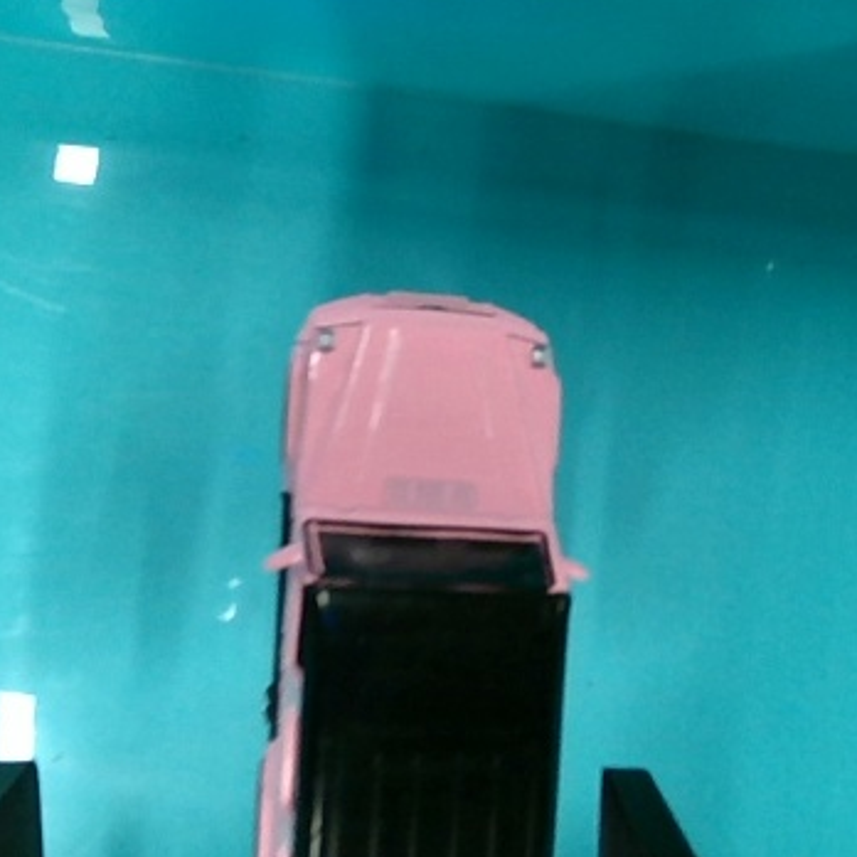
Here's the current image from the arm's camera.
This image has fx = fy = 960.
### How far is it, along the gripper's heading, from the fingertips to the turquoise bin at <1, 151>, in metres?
0.047 metres

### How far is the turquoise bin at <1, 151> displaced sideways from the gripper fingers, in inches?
left 2.8 inches

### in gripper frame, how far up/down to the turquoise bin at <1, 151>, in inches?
up 4.5 inches

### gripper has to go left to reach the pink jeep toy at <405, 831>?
nope

